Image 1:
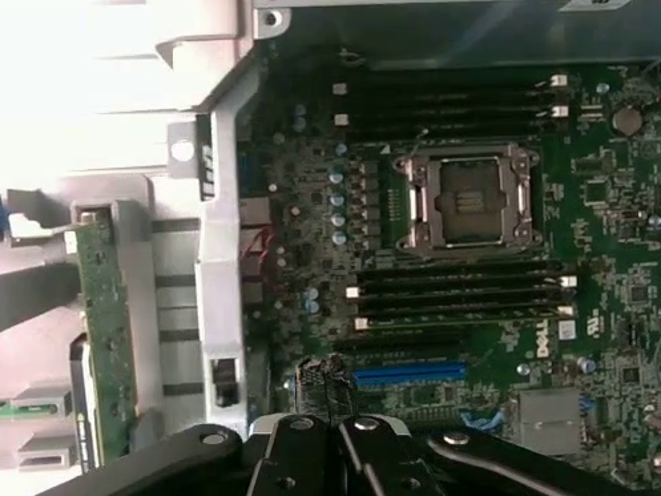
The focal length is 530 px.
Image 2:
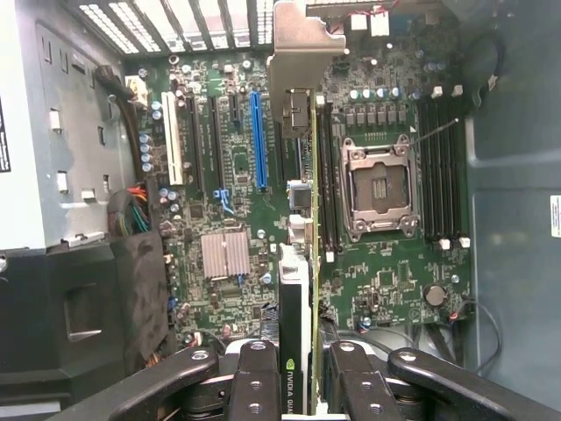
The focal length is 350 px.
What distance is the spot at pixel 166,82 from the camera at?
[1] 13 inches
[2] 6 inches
[1]
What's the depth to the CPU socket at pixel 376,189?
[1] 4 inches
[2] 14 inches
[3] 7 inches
[2]
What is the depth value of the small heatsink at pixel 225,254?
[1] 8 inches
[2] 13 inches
[2]
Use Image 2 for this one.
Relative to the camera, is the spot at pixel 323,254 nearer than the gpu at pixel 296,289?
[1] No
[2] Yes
[1]
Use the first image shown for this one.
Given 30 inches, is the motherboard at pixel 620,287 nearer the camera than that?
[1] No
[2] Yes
[2]
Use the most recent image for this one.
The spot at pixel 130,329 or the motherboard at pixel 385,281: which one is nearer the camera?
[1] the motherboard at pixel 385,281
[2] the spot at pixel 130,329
[2]
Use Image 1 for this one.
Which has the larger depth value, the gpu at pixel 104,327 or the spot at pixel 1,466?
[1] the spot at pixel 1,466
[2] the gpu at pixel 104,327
[1]
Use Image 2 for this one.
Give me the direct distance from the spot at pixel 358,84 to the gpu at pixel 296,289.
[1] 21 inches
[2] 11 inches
[2]
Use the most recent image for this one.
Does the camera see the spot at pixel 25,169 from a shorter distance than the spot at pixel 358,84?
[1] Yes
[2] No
[1]
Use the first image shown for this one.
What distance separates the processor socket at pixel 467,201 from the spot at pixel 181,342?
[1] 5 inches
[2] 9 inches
[2]
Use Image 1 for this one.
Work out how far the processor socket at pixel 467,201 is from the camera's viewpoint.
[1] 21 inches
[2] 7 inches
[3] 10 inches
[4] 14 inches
[4]
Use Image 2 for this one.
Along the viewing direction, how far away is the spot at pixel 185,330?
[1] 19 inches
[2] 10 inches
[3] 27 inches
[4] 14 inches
[4]
